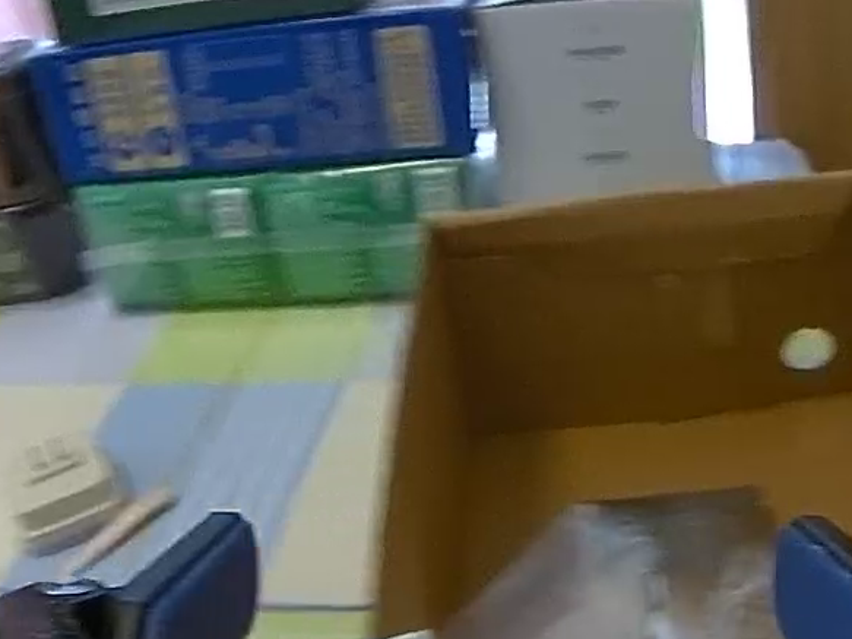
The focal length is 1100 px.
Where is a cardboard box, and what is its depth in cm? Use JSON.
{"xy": [588, 28], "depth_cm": 60.0}
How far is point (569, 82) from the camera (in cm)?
61.6
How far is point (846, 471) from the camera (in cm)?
50.0
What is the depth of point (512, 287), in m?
0.510
